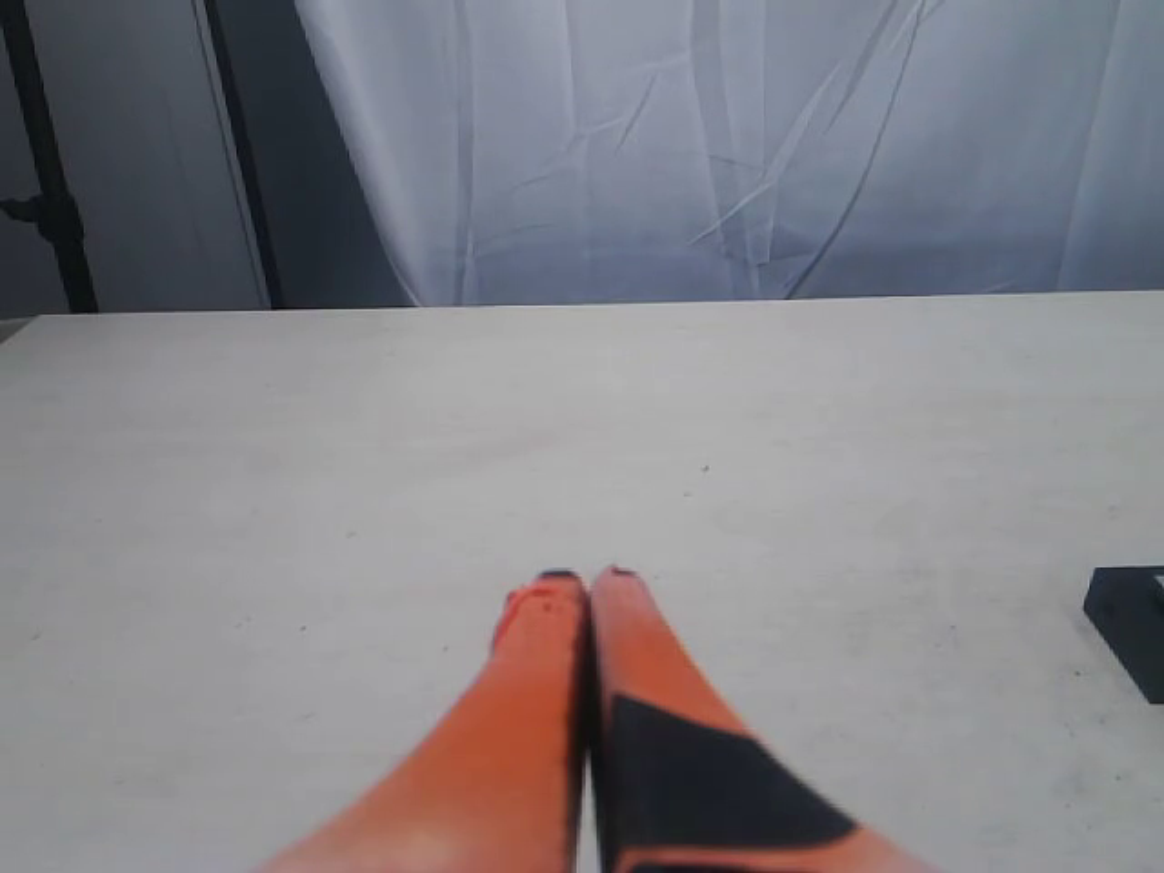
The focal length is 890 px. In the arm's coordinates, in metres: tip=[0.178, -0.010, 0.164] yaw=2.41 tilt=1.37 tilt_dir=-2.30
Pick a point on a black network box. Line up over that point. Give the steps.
Black network box: at (1132, 630)
Spot straight below the gripper: below the picture
Offset right in the picture ≈ 0.219 m
Offset up in the picture ≈ 0.174 m
Picture right, in the arm's axes = (cos(yaw), sin(yaw)) = (cos(2.41), sin(2.41)) = (-0.744, 0.668)
Picture up, in the arm's axes = (-sin(yaw), cos(yaw)) = (-0.668, -0.744)
Move = offset right × picture right + offset up × picture up = 0.219 × (-0.744, 0.668) + 0.174 × (-0.668, -0.744) = (-0.279, 0.017) m
New position = tip + move = (0.178, -0.010) + (-0.279, 0.017) = (-0.101, 0.007) m
Length of the move = √((-0.279)² + 0.017²) = 0.280 m
Lined up to begin with (within 0.02 m)? 0.280 ≥ 0.02, so no
